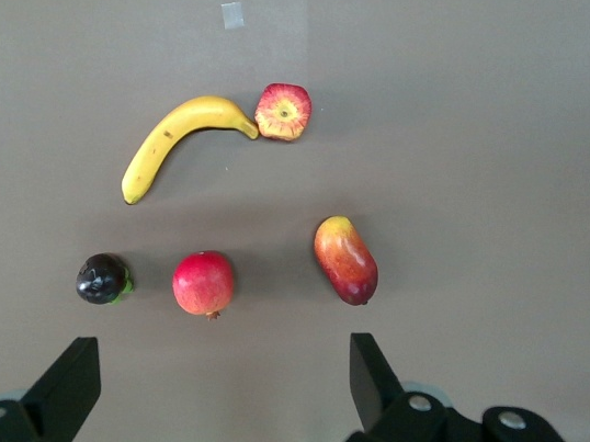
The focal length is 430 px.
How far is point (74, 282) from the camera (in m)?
0.580
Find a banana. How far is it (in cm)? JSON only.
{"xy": [203, 112], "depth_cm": 50.1}
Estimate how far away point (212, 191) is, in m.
0.560
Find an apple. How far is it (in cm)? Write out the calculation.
Position in the image: (284, 110)
Edge pixels: (276, 138), (290, 84)
Size in the image = √((290 − 276)² + (138 − 84)²) = 56 px
Actual size ≈ 6.3 cm
Distance from the camera = focal length × actual size ÷ size in the image = 430 × 6.3 ÷ 56 = 48.4 cm
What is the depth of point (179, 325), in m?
0.595
